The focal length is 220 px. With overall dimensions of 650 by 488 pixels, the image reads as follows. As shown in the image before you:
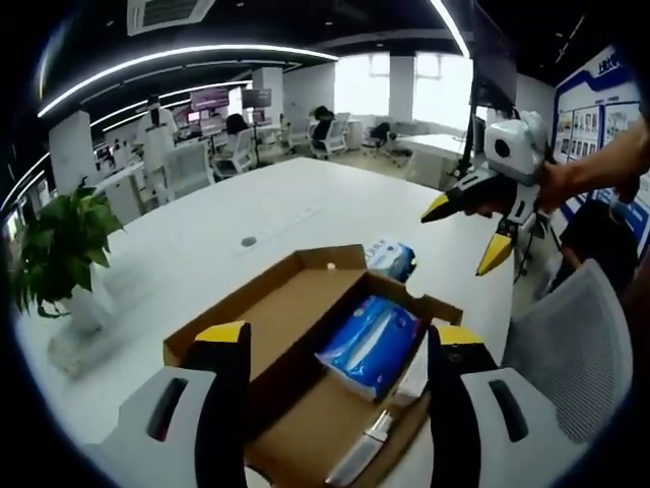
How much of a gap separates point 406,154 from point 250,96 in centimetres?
337.0

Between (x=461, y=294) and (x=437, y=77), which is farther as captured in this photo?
(x=437, y=77)

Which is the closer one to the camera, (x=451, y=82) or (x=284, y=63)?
(x=451, y=82)

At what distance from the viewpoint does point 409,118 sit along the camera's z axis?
4.144 m

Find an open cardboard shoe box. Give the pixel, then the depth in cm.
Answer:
(305, 305), 27.7 cm

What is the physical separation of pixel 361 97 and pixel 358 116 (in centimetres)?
55.9

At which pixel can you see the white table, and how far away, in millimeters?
[255, 203], 703 millimeters

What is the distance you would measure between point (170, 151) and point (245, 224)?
158.8cm

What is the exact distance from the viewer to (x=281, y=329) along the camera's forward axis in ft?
0.789

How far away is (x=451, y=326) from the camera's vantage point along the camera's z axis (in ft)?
0.319

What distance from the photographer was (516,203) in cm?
17.4

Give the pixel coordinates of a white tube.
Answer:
(371,438)

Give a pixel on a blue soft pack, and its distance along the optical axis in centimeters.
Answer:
(371, 344), 23.9 centimeters

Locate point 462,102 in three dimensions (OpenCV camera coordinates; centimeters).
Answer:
(273.4, -285.7, 331.5)

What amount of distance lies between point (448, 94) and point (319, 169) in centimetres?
444.5

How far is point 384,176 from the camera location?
939 millimetres

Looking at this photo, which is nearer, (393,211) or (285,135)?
(393,211)

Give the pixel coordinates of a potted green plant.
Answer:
(57,249)

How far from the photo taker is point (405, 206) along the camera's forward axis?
2.227ft

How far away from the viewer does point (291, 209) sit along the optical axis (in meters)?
0.660

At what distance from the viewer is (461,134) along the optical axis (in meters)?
3.658

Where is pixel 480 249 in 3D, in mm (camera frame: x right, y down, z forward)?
(396, 35, 484)

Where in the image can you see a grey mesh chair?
(574, 337)
